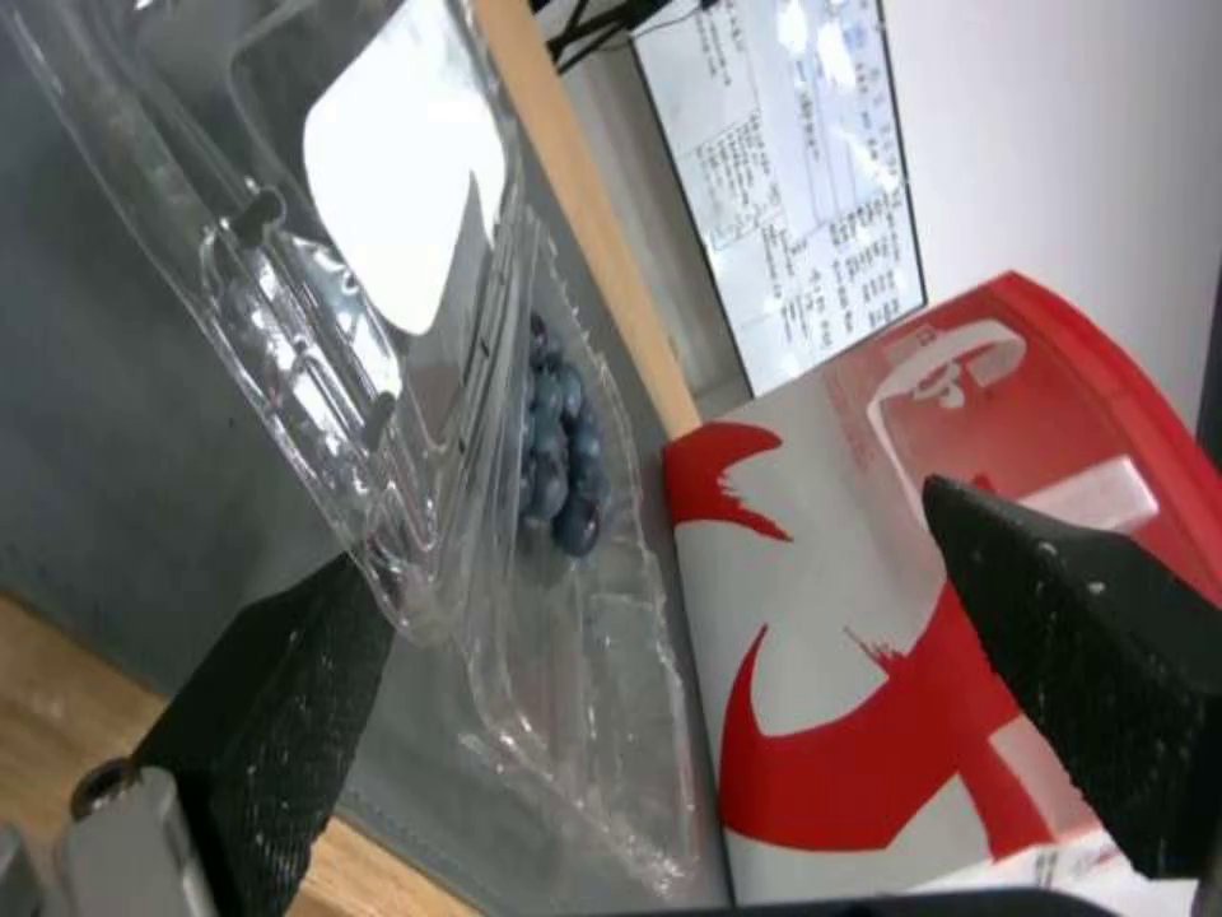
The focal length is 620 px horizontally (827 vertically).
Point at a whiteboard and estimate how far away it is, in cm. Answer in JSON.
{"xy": [770, 91], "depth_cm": 243.4}
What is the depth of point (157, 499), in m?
0.11
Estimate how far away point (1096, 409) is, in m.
0.34
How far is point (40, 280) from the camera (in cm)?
9.8
